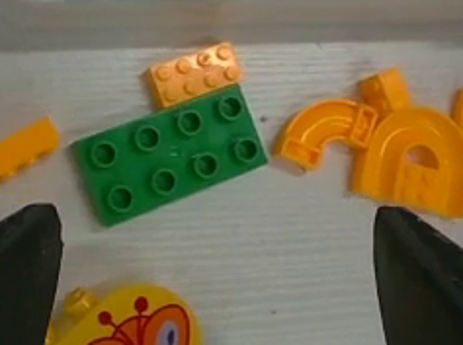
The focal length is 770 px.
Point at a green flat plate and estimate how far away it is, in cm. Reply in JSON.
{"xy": [168, 151], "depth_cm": 26.6}
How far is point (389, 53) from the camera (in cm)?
30.8
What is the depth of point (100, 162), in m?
0.255
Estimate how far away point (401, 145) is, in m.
0.296
